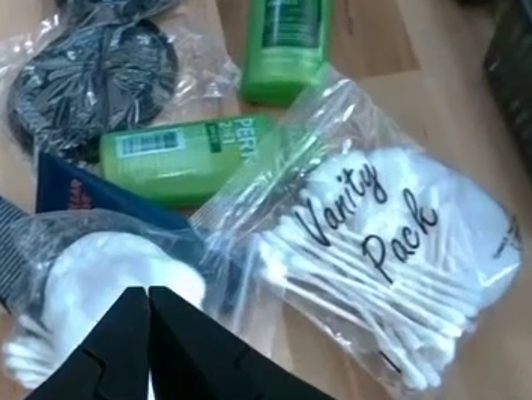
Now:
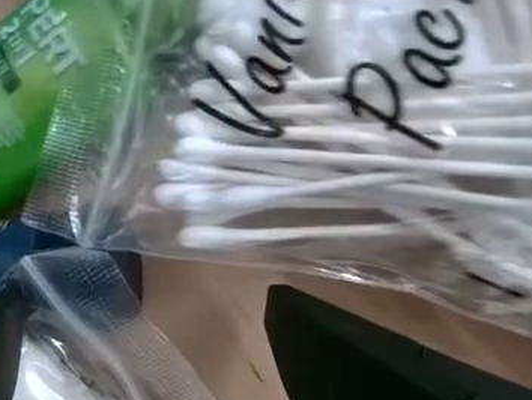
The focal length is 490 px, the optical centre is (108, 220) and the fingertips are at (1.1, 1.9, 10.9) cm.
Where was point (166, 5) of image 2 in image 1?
[301, 164]
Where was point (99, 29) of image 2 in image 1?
[272, 150]
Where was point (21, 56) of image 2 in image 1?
[227, 139]
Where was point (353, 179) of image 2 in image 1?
[349, 282]
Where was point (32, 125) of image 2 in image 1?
[215, 173]
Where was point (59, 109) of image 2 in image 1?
[234, 175]
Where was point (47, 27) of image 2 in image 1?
[246, 134]
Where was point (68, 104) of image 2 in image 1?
[239, 176]
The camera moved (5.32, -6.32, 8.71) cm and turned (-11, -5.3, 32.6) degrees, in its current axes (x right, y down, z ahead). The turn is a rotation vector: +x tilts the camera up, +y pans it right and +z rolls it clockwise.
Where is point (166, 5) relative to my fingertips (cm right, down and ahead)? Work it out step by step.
Match in image 1: (301, 164)
Lens distortion: small
Without the rotation = (301, 164) rotated by (11, 5.3, -32.6) degrees = (272, -55)
Parallax in x = 272 - 166 = 106 px
Pixels from centre = 272 - 108 = 164 px
Depth = (focal length × move right - pixels from centre × move ahead) / parallax = (490 × 5.32 - 164 × 8.71) / 106 = (2606.8 - 1428.44) / 106 = 1178.36 / 106 = 11.1 cm
Right of the camera = (x - centre x) × depth / focal length = (166 - 108) × 11.1 / 490 = 1.3 cm
Down from the camera = (y - centre y) × depth / focal length = (5 - 220) × 11.1 / 490 = -4.9 cm
From the fingertips = (right, down, depth) - fingertips = (1.3, -4.9, 11.1) - (1.1, 1.9, 10.9) = (0.2, -6.8, 0.2) cm
Would the fingertips close on that exact spot? no
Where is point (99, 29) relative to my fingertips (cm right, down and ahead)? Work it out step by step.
Match in image 1: (272, 150)
Lens distortion: small
Without the rotation = (272, 150) rotated by (11, 5.3, -32.6) degrees = (236, -49)
Parallax in x = 236 - 99 = 137 px
Pixels from centre = 236 - 108 = 128 px
Depth = (focal length × move right - pixels from centre × move ahead) / parallax = (490 × 5.32 - 128 × 8.71) / 137 = (2606.8 - 1114.88) / 137 = 1491.92 / 137 = 10.9 cm
Right of the camera = (x - centre x) × depth / focal length = (99 - 108) × 10.9 / 490 = -0.2 cm
Down from the camera = (y - centre y) × depth / focal length = (29 - 220) × 10.9 / 490 = -4.2 cm
From the fingertips = (right, down, depth) - fingertips = (-0.2, -4.2, 10.9) - (1.1, 1.9, 10.9) = (-1.3, -6.1, 0.0) cm
Would the fingertips close on that exact spot? no
